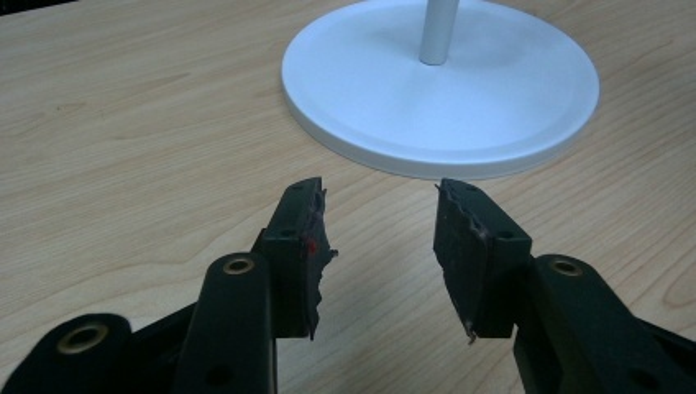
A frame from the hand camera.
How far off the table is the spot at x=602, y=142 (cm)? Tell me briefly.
The spot at x=602, y=142 is 0.0 centimeters above the table.

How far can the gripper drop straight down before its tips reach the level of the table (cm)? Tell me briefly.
The fingertips are 5.1 centimeters off the table.

